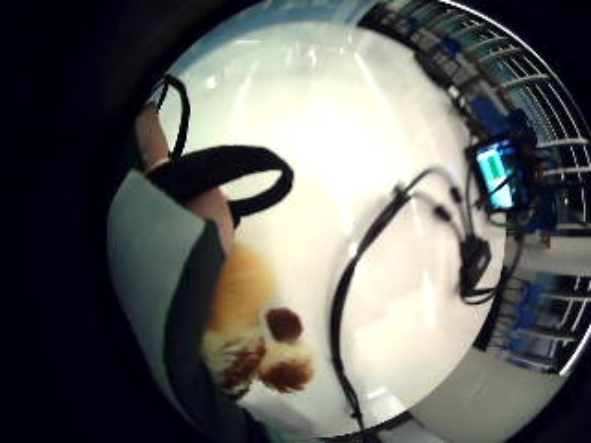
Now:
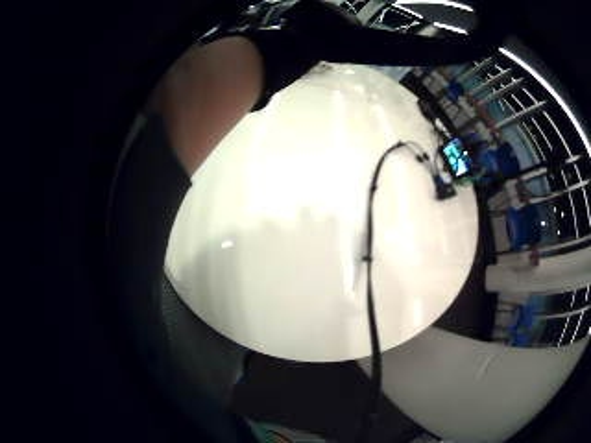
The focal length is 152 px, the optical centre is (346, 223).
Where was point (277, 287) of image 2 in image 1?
out of view
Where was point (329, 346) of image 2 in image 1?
out of view
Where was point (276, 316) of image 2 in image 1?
out of view
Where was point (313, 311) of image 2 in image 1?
out of view
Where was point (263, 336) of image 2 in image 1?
out of view
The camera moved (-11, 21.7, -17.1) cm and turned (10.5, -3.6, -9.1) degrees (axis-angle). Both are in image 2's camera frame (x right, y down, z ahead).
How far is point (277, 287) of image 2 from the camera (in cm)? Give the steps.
In image 1: out of view, so can't triangulate
Estimated depth: about 14.8 cm
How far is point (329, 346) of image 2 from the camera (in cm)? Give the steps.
In image 1: out of view, so can't triangulate
Estimated depth: about 14.6 cm
